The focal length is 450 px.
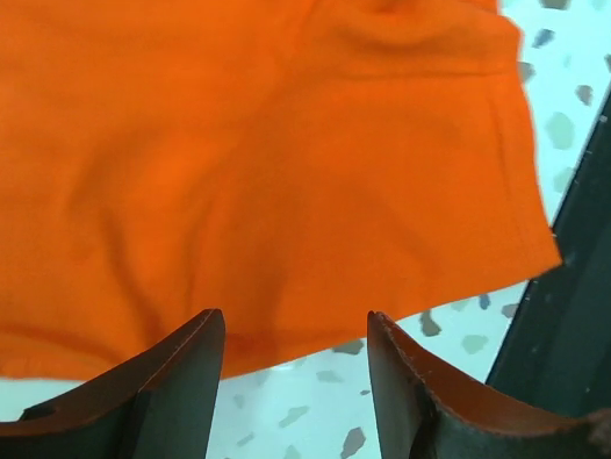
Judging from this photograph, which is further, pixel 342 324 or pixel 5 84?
pixel 342 324

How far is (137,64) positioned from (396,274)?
156 mm

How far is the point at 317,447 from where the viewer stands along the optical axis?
0.811 feet

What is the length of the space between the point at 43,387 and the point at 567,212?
283mm

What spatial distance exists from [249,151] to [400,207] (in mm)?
79

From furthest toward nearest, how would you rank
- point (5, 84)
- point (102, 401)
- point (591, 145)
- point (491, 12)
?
point (591, 145) > point (491, 12) > point (5, 84) > point (102, 401)

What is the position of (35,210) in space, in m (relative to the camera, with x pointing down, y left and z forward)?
(-0.008, 0.118, 0.200)

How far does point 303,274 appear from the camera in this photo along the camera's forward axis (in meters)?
0.225

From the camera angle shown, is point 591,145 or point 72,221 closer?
point 72,221

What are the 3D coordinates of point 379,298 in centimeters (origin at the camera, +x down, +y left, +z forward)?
(3.6, -3.8, 23.3)

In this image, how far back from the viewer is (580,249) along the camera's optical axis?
24.6 cm

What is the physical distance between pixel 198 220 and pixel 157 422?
0.137 metres

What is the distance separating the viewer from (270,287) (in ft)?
0.733

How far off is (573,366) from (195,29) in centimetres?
27.2

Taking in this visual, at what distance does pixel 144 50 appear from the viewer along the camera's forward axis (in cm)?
19.7

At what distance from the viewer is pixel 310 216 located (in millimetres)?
221

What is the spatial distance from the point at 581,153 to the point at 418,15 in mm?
116

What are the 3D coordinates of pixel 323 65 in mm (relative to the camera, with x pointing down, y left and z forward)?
(-75, -8, 209)

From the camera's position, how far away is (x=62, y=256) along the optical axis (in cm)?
20.4

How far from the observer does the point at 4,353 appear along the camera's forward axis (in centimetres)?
20.7

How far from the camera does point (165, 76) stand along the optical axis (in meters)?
0.200

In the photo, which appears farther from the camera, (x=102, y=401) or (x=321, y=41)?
(x=321, y=41)

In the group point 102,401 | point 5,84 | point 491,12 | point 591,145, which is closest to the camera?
point 102,401
